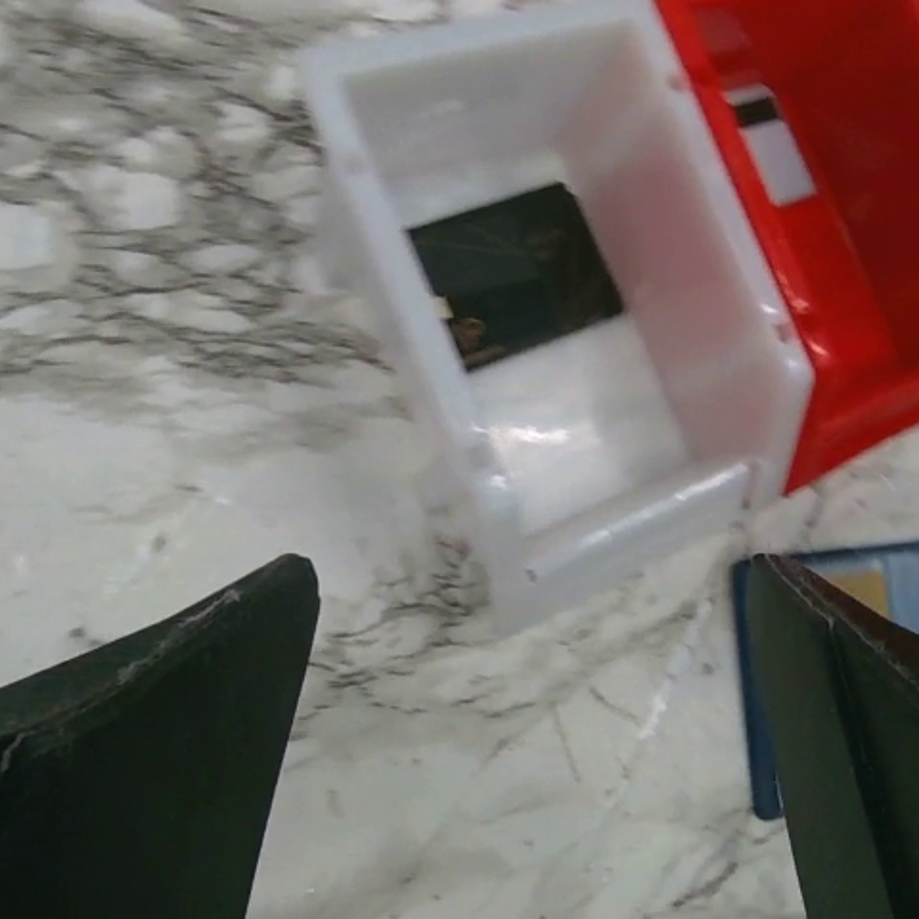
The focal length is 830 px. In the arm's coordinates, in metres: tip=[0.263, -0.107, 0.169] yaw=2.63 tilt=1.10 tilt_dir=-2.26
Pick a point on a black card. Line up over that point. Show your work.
Black card: pixel (512, 288)
Going straight down, the gripper lands at: (411, 606)
Error right in the image ≈ 0.033 m
Error up in the image ≈ 0.121 m
Image right, in the arm's axes = (cos(yaw), sin(yaw)) = (cos(2.63), sin(2.63)) = (-0.872, 0.490)
Image up, in the arm's axes = (-sin(yaw), cos(yaw)) = (-0.490, -0.872)
Move = error right × image right + error up × image up = 0.033 × (-0.872, 0.490) + 0.121 × (-0.490, -0.872) = (-0.088, -0.089) m
New position = tip + move = (0.263, -0.107) + (-0.088, -0.089) = (0.175, -0.196) m
Distance to move = √((-0.088)² + (-0.089)²) = 0.125 m
Lined up before the move (within 0.02 m)? 0.125 ≥ 0.02, so no
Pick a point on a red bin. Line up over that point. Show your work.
Red bin: pixel (904, 251)
Going straight down, the gripper lands at: (411, 606)
Error right in the image ≈ 0.201 m
Error up in the image ≈ 0.150 m
Image right, in the arm's axes = (cos(yaw), sin(yaw)) = (cos(2.63), sin(2.63)) = (-0.872, 0.490)
Image up, in the arm's axes = (-sin(yaw), cos(yaw)) = (-0.490, -0.872)
Move = error right × image right + error up × image up = 0.201 × (-0.872, 0.490) + 0.150 × (-0.490, -0.872) = (-0.249, -0.032) m
New position = tip + move = (0.263, -0.107) + (-0.249, -0.032) = (0.014, -0.139) m
Distance to move = √((-0.249)² + (-0.032)²) = 0.251 m
Lined up before the move (within 0.02 m)? 0.251 ≥ 0.02, so no
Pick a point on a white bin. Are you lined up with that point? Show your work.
White bin: pixel (715, 366)
Going straight down, the gripper lands at: (411, 606)
Error right in the image ≈ 0.099 m
Error up in the image ≈ 0.083 m
Image right, in the arm's axes = (cos(yaw), sin(yaw)) = (cos(2.63), sin(2.63)) = (-0.872, 0.490)
Image up, in the arm's axes = (-sin(yaw), cos(yaw)) = (-0.490, -0.872)
Move = error right × image right + error up × image up = 0.099 × (-0.872, 0.490) + 0.083 × (-0.490, -0.872) = (-0.127, -0.024) m
New position = tip + move = (0.263, -0.107) + (-0.127, -0.024) = (0.136, -0.131) m
Distance to move = √((-0.127)² + (-0.024)²) = 0.129 m
Lined up (within 0.02 m)? 0.129 ≥ 0.02, so no
